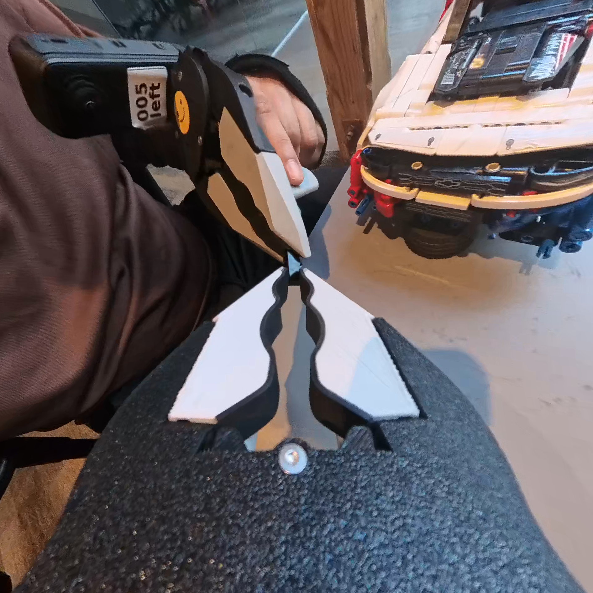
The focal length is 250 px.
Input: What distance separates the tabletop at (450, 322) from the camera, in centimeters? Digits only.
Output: 14.8
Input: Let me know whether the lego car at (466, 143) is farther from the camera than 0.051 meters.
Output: Yep.
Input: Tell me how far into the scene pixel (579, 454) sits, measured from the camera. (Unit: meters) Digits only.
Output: 0.108
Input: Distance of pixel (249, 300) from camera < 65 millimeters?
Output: Nope.
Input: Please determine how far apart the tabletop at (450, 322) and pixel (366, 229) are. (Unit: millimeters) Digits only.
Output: 90
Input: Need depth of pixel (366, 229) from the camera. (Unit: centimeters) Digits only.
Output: 19.8
